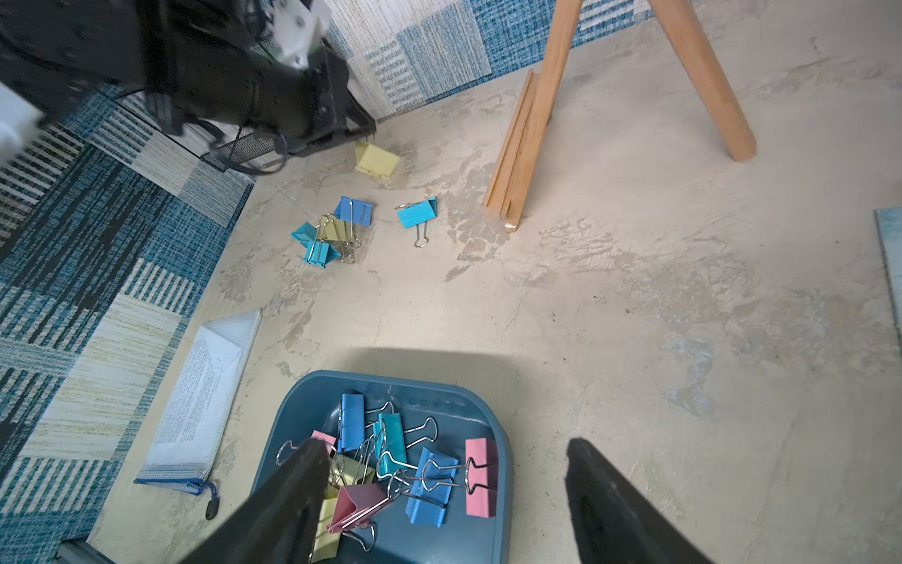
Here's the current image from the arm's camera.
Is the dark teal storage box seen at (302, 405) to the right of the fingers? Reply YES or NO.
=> NO.
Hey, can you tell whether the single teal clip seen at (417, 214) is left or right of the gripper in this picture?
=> Left.
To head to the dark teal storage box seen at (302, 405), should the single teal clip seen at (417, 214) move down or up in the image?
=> Down.
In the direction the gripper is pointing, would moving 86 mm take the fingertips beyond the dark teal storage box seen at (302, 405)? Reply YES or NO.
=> NO.
